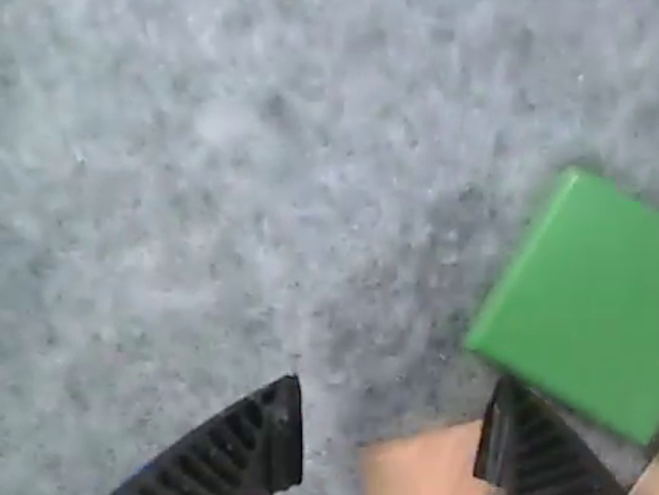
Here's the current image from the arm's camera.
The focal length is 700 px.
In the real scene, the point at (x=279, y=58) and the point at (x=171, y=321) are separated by 2.1 inches, point to point.
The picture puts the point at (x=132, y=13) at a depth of 5.1 inches.
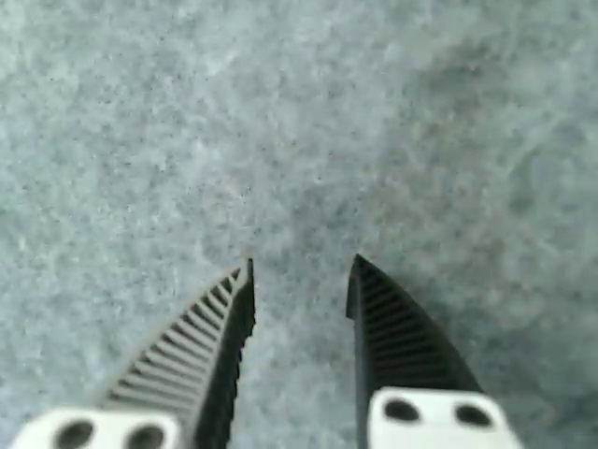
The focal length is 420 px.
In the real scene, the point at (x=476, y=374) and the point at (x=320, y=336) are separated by 2.0 inches, point to point.
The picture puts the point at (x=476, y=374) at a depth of 5.2 inches.
